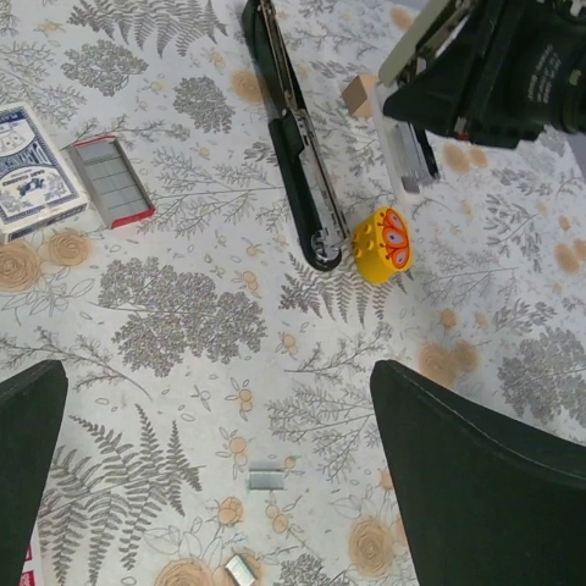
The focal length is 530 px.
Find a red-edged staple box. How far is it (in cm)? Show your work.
Position in the image: (110, 181)
Edges: (89, 139), (132, 221)
Size in the image = sqrt((132 - 89)^2 + (221 - 139)^2) = 93 px
Real size ≈ 7.2 cm
Depth = focal length * real size / size in the image = 530 * 7.2 / 93 = 41.0 cm
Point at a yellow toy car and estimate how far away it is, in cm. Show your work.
Position in the image: (381, 244)
Edges: (365, 218), (398, 273)
Size in the image = sqrt((398 - 365)^2 + (273 - 218)^2) = 64 px
Real size ≈ 5.6 cm
Depth = focal length * real size / size in the image = 530 * 5.6 / 64 = 46.4 cm
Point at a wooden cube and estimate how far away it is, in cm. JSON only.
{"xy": [359, 94], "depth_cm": 53.4}
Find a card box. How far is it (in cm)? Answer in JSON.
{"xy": [9, 169], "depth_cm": 35.2}
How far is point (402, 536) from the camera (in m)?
0.399
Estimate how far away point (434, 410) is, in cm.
10.6
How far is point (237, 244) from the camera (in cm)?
43.1
